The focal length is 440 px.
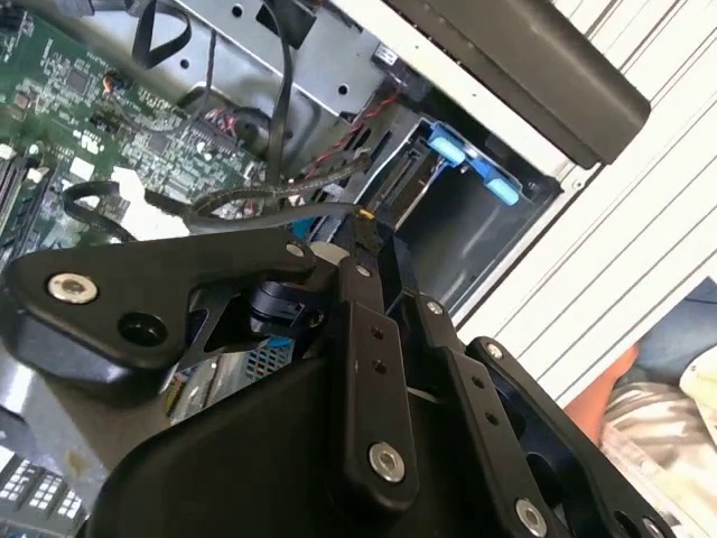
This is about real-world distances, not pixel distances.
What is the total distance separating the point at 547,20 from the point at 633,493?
15.5 cm

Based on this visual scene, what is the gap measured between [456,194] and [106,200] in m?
0.246

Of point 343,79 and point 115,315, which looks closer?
point 115,315

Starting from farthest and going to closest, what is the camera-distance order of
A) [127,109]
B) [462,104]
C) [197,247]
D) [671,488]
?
[671,488], [127,109], [462,104], [197,247]

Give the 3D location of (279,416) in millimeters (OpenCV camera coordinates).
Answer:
(-13, 24, 71)

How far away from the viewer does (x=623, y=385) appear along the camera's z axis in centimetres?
70.3

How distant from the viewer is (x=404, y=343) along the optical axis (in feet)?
0.391

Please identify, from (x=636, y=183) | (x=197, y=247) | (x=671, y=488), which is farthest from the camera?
(x=671, y=488)

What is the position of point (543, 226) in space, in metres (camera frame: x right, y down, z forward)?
(0.083, -0.018, 0.197)

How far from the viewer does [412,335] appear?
0.117 meters

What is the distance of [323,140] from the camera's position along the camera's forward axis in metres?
0.328

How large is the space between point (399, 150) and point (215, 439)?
0.509 feet

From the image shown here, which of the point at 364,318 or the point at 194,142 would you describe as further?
the point at 194,142

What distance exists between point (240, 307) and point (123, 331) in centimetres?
3.8

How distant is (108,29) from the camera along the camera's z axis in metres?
0.281

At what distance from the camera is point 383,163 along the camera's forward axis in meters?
0.198

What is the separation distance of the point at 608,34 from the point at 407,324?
320 millimetres

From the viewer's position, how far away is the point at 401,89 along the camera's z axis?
0.648ft

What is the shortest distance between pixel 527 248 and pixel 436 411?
0.436 ft

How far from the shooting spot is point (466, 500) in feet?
0.237

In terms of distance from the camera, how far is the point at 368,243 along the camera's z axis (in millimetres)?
142

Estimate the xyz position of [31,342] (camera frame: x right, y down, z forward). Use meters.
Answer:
(-0.045, 0.010, 0.061)

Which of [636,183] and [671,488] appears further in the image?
[671,488]
